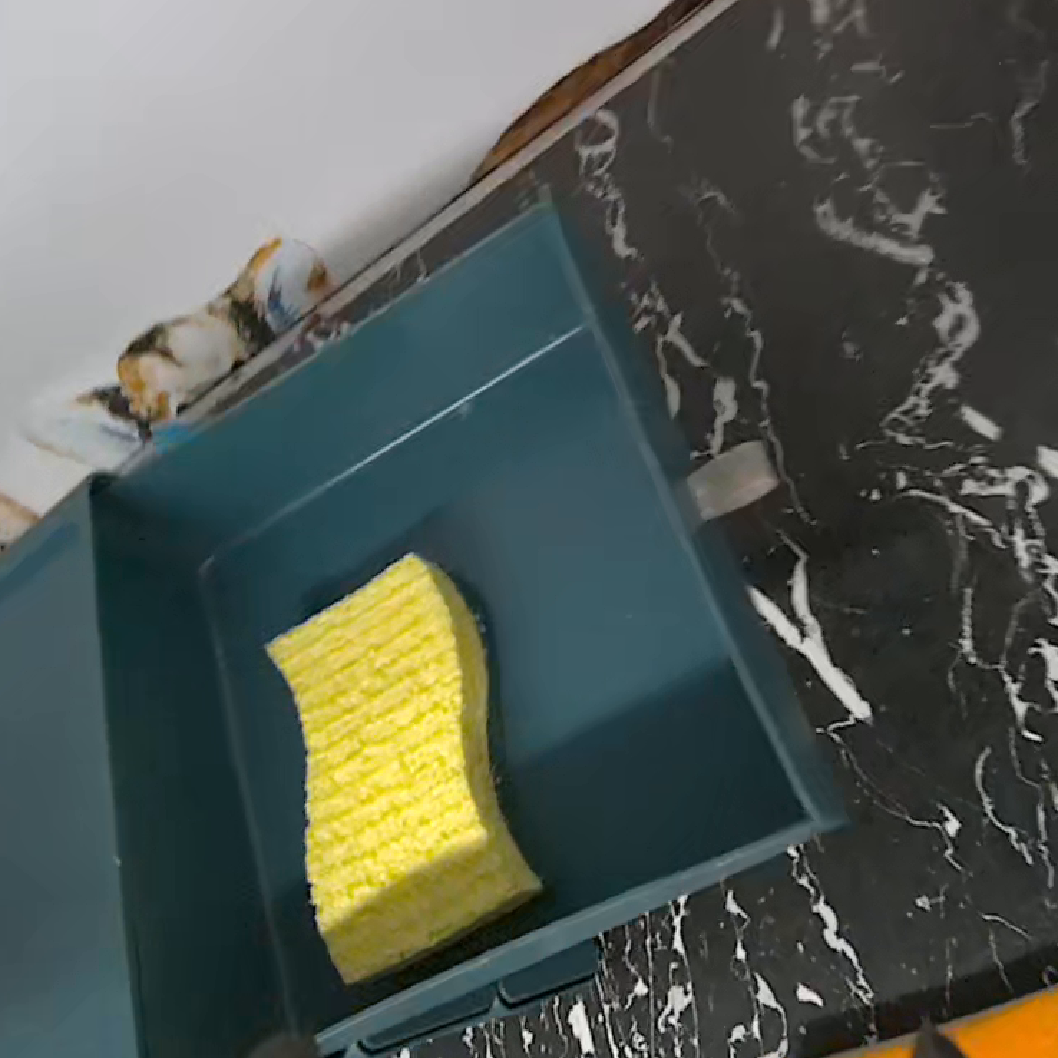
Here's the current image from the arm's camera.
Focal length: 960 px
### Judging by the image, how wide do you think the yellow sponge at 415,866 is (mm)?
About 61 millimetres.

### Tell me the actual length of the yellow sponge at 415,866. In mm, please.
About 108 millimetres.

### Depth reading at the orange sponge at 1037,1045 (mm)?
About 324 millimetres.

